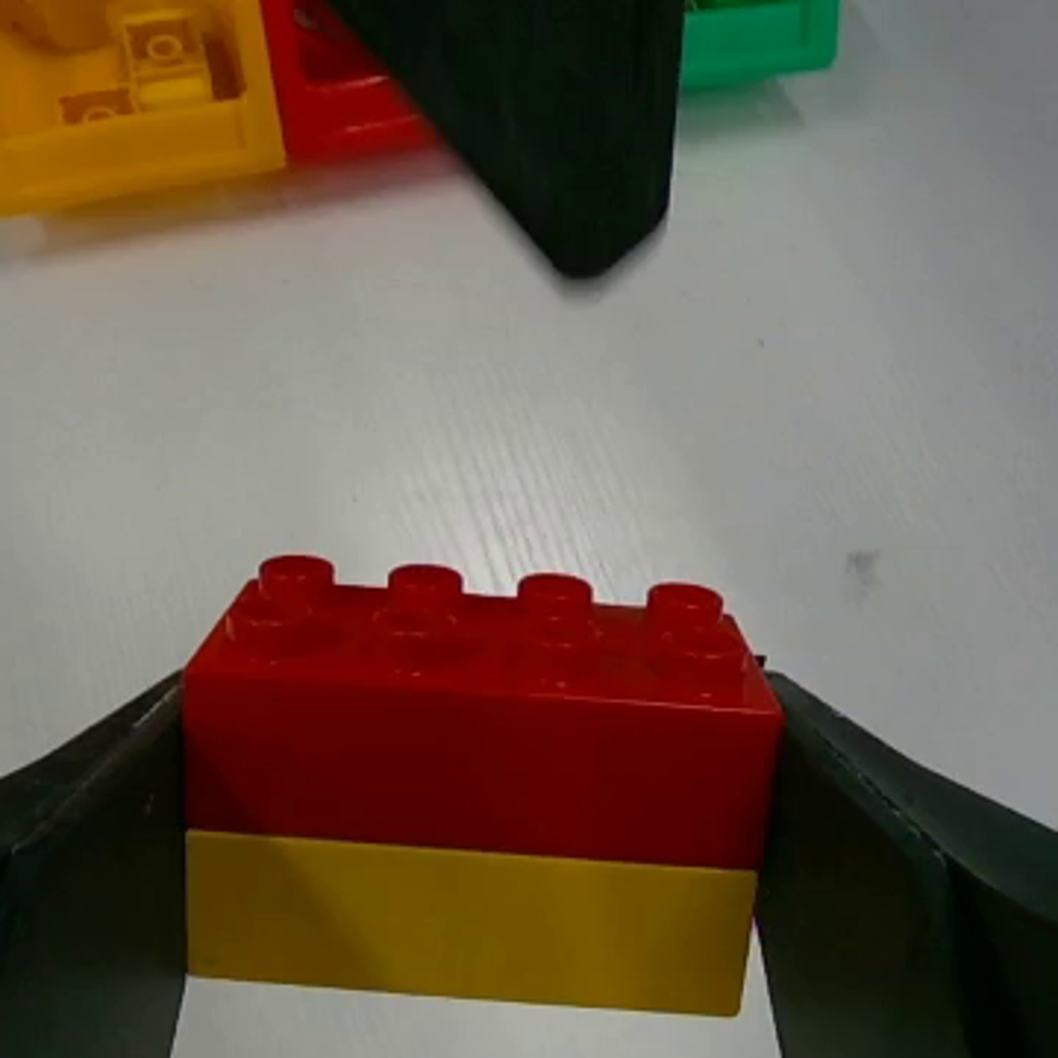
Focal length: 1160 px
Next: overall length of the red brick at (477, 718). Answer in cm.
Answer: That's around 6.3 cm.
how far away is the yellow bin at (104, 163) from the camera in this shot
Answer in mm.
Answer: It's about 440 mm away.
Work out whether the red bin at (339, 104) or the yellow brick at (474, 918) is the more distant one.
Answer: Looks like the red bin.
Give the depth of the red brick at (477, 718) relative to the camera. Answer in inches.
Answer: 4.8 in or so.
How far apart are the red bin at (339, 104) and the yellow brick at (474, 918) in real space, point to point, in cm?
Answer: The distance is about 39.3 cm.
